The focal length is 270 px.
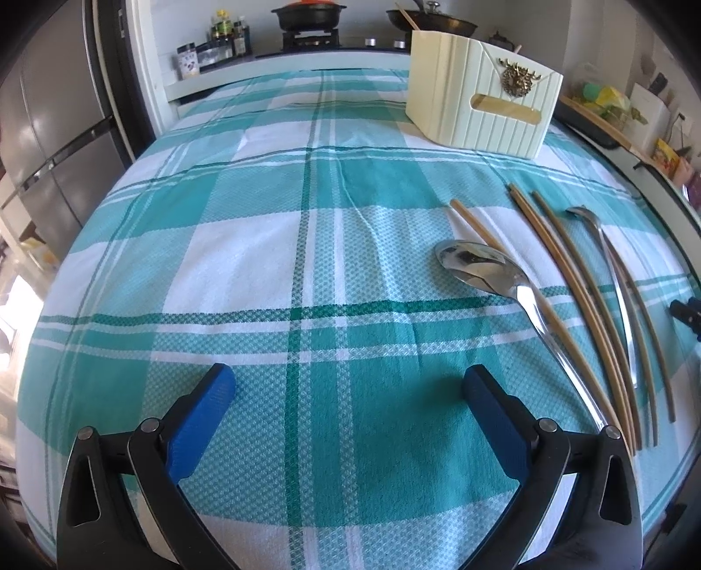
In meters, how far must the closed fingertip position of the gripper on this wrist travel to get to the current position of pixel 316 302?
0.033

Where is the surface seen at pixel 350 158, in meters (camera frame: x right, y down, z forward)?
(0.001, -0.114, 0.216)

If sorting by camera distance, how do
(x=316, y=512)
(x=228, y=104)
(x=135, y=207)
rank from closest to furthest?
(x=316, y=512) < (x=135, y=207) < (x=228, y=104)

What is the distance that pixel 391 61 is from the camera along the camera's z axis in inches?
19.57

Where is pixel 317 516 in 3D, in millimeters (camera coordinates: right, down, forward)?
(-12, 85, 75)

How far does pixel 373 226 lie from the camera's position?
0.538 feet

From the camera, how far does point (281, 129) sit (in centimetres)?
26.6

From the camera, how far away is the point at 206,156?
0.236 meters

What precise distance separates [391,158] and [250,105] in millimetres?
301

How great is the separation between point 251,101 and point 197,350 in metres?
0.444

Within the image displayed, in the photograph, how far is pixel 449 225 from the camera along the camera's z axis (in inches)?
6.57

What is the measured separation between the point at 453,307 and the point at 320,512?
0.113 meters

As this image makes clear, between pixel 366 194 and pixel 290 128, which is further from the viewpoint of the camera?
pixel 290 128

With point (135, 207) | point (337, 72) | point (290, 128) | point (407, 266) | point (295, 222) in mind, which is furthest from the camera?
point (337, 72)

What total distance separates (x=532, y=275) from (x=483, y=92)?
0.190 m

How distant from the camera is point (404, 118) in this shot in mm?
288

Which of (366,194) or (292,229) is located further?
(366,194)

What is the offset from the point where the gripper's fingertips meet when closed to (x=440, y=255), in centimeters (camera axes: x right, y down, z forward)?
(5.3, -5.5, 1.9)

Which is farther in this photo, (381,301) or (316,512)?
(381,301)

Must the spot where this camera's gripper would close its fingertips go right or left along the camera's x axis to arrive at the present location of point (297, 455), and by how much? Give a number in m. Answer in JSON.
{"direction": "left", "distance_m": 0.020}

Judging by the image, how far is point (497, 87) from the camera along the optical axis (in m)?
0.179

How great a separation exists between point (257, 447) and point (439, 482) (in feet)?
0.242

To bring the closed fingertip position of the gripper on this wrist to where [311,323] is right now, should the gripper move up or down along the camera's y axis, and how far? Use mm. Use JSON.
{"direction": "up", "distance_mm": 19}

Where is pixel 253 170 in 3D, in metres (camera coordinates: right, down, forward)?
(-0.083, -0.104, 0.209)

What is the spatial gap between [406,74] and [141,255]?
2.210 ft

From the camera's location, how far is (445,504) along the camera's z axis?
0.076 meters

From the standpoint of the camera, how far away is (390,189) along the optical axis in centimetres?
18.9
